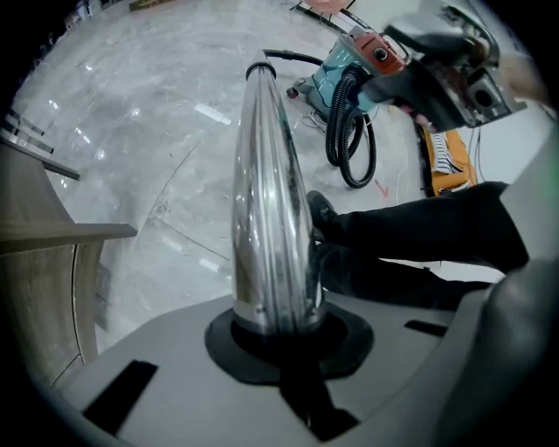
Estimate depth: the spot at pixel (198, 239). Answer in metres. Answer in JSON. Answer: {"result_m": 0.342}
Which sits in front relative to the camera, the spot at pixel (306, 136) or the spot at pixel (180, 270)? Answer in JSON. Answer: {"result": "spot at pixel (180, 270)"}
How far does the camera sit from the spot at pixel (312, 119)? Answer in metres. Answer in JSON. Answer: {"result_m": 0.486}
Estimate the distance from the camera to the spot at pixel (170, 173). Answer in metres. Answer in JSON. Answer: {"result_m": 0.313}
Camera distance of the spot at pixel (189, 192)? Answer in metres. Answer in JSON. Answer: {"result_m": 0.336}
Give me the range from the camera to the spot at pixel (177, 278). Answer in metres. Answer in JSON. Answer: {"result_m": 0.313}
